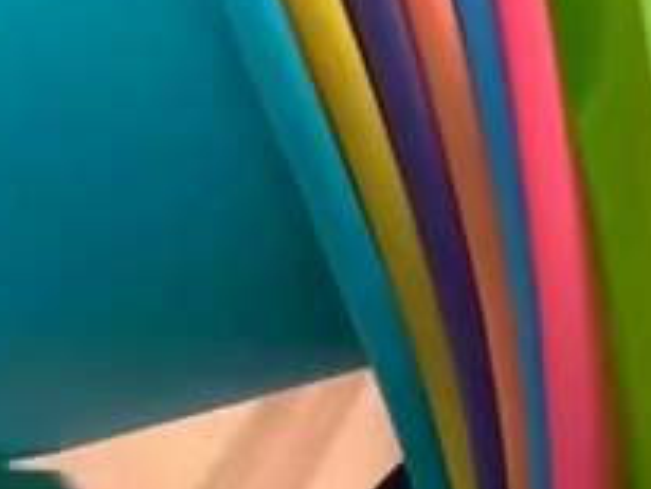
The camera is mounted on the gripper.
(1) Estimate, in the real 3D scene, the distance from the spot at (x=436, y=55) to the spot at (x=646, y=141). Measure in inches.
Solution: 0.6 in.
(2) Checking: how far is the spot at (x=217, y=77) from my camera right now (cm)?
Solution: 7.6 cm.
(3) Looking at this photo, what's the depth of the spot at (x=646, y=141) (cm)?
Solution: 6.7 cm.
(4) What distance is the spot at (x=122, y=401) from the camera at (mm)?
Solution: 96 mm.
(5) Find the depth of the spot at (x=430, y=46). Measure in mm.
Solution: 71 mm.
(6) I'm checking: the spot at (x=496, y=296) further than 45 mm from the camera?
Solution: Yes.
